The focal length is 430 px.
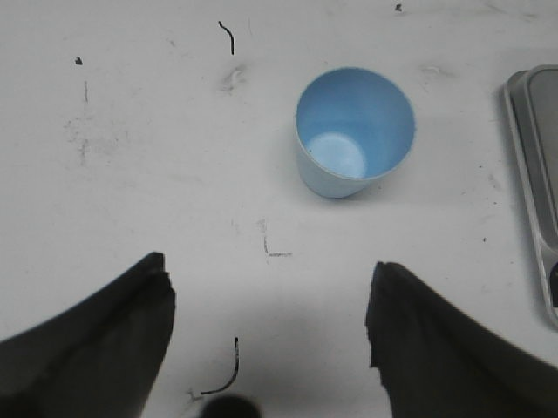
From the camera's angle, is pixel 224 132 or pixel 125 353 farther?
pixel 224 132

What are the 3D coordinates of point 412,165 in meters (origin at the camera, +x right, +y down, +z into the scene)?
(0.107, -0.020, 0.345)

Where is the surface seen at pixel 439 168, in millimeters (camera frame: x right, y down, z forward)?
(129, -17, 345)

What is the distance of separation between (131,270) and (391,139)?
231 mm

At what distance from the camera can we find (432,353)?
0.271 feet

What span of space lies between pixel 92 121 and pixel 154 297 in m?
0.280

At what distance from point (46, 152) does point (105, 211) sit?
6.7 centimetres

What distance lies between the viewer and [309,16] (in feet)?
1.246

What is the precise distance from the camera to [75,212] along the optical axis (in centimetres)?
31.9

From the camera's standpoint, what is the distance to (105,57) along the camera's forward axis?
358 mm

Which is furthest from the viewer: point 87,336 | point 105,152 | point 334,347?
point 105,152

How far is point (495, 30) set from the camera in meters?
0.385

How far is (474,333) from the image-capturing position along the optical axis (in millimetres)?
79

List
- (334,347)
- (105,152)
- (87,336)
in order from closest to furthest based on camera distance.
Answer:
(87,336) < (334,347) < (105,152)

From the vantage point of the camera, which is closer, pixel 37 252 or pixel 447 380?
pixel 447 380

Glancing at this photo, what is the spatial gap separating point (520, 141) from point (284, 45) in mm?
204

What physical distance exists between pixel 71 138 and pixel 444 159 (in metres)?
0.296

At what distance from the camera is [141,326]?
93mm

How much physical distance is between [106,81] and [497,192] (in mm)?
326

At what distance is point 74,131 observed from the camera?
1.106ft

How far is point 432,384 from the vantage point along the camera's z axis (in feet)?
0.270

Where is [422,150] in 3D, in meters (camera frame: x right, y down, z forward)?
(0.116, -0.032, 0.349)

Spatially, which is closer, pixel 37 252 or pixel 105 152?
pixel 37 252
